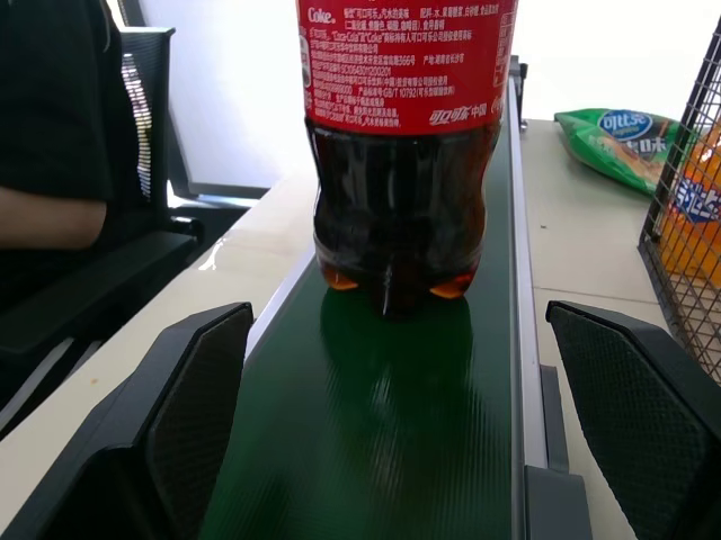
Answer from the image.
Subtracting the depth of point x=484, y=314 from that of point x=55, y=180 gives 30 cm.
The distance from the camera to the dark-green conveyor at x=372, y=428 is 11 cm.
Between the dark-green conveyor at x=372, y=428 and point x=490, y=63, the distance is 10 cm.
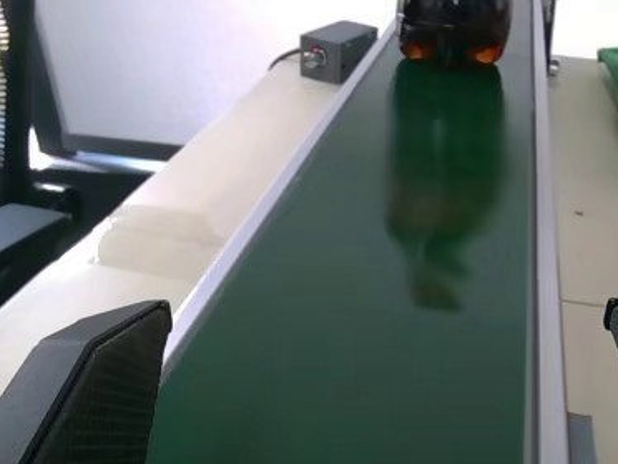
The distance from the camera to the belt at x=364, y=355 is 15 cm.
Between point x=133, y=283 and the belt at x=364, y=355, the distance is 19 cm.
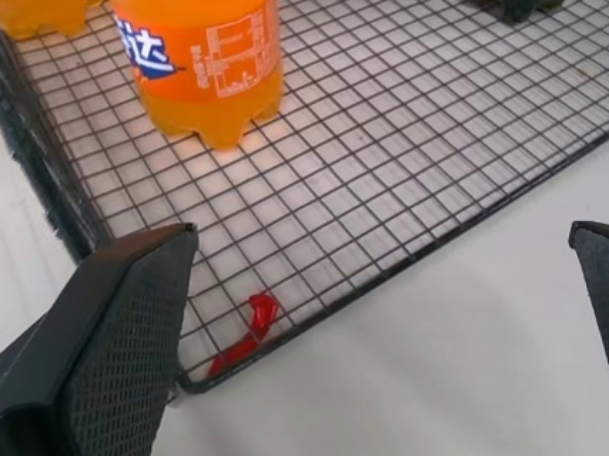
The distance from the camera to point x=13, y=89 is 10 cm.
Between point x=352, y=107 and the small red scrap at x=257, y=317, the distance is 11 cm.
